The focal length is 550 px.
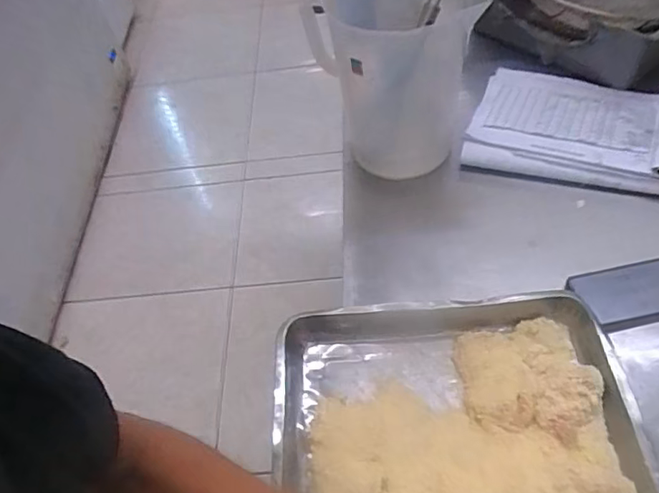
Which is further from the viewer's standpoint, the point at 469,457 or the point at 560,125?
the point at 560,125

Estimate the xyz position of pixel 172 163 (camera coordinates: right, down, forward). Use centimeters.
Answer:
(-72.3, -38.2, 254.8)

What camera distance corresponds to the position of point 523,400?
1.999ft

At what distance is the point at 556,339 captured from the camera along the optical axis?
65.5 cm

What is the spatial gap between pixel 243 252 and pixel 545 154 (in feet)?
4.425

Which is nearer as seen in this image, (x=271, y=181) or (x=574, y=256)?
(x=574, y=256)

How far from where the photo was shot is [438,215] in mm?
840

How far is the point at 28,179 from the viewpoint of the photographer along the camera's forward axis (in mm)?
1887

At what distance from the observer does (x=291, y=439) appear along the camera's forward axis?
654 millimetres

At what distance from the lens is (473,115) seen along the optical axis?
919mm

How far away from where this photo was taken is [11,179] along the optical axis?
1.820 meters

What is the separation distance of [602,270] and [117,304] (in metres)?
1.729

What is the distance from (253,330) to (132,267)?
0.620 meters

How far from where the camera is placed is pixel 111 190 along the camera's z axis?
2.467m

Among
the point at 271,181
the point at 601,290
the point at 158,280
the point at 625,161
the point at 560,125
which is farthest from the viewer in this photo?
the point at 271,181

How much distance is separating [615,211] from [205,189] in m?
1.867

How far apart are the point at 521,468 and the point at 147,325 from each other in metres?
1.596

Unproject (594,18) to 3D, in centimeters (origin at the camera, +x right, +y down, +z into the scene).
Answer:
(44.1, -38.1, 91.1)

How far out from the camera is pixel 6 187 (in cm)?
173.6

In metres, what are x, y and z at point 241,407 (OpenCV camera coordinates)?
(-0.268, 0.493, 1.688)

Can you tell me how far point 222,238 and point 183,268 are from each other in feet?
0.626

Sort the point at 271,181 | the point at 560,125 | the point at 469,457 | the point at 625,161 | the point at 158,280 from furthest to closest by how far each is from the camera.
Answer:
the point at 271,181, the point at 158,280, the point at 560,125, the point at 625,161, the point at 469,457

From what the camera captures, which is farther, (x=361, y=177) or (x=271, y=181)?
(x=271, y=181)
